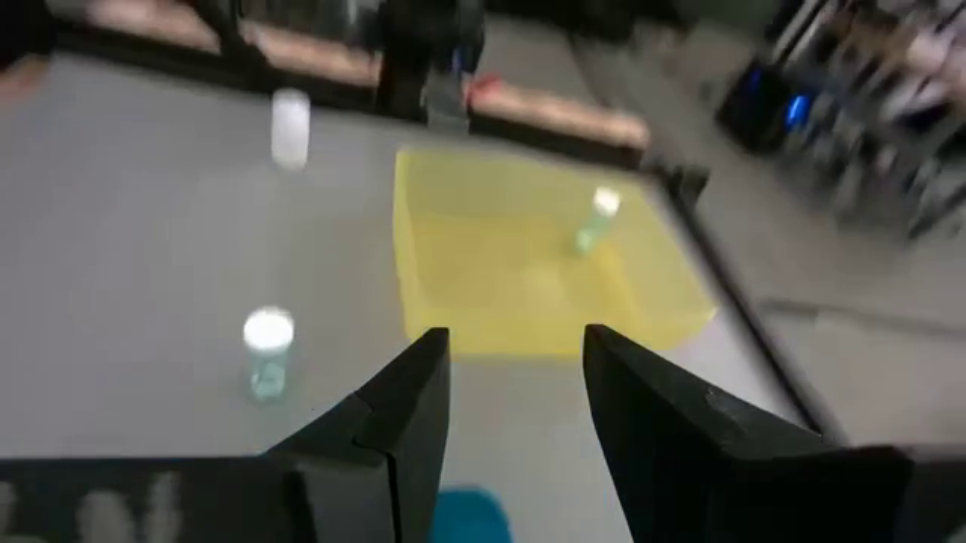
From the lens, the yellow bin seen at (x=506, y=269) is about 45 cm away.
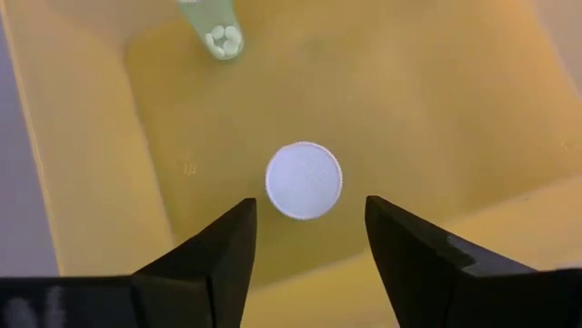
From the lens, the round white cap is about 10 cm away.
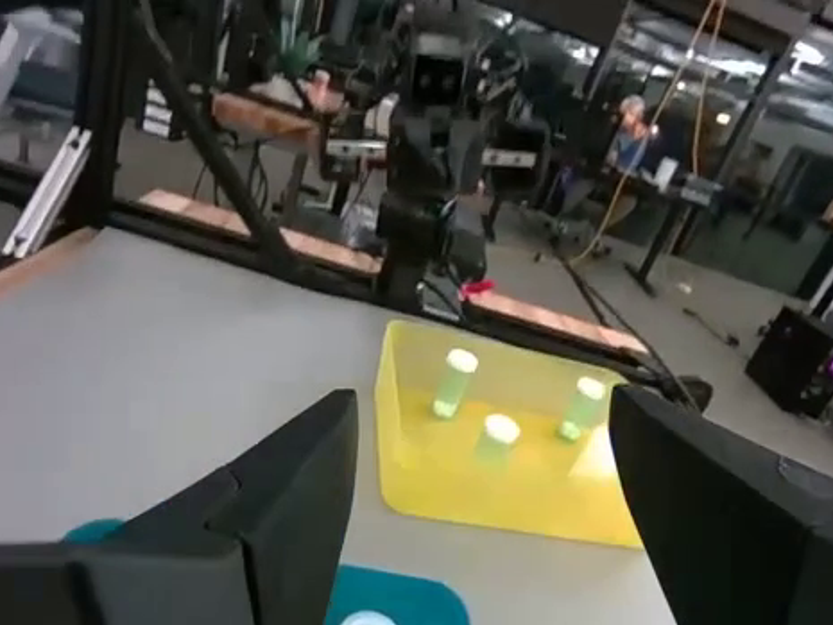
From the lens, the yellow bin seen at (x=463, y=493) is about 41 cm away.
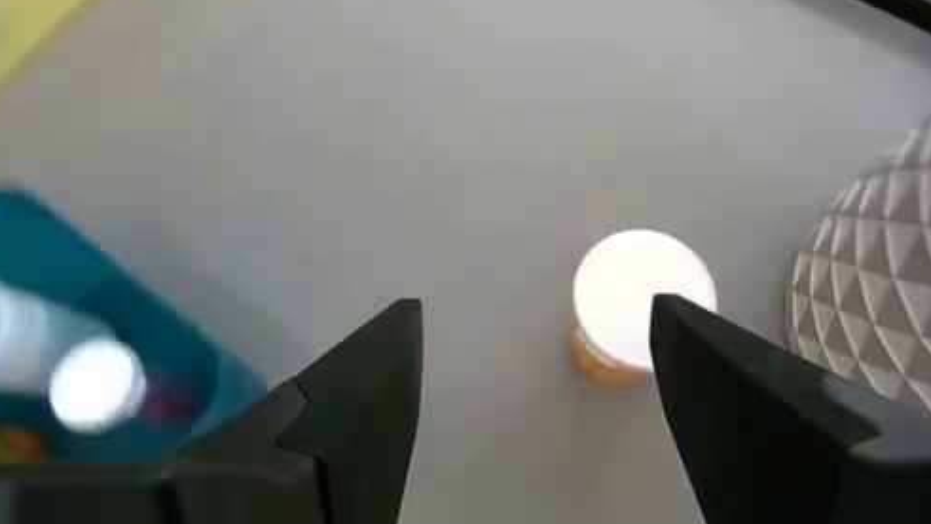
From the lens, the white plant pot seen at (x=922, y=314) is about 16 cm away.
